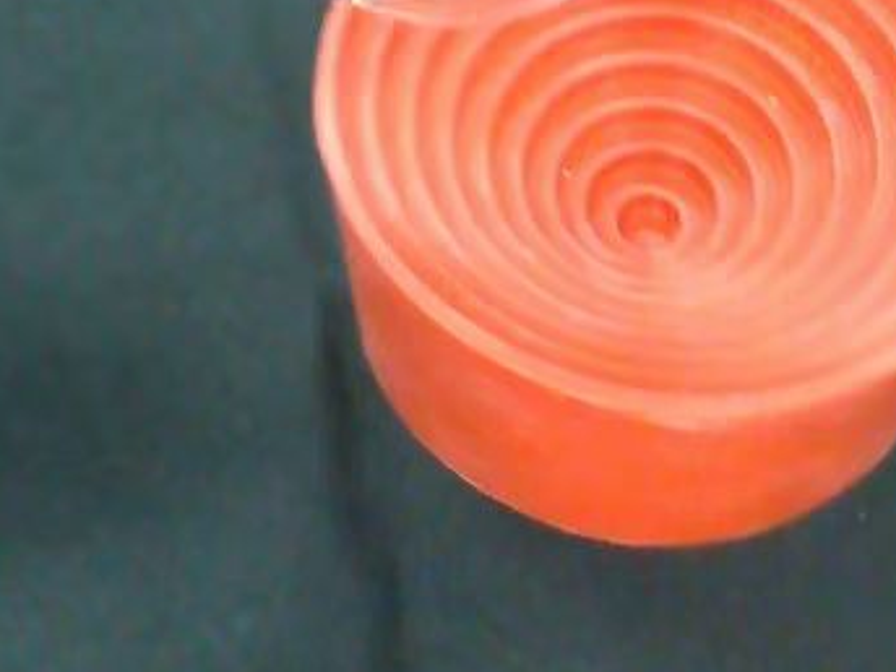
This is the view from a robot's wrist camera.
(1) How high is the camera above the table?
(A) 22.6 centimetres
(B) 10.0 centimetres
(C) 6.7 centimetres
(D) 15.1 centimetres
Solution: A
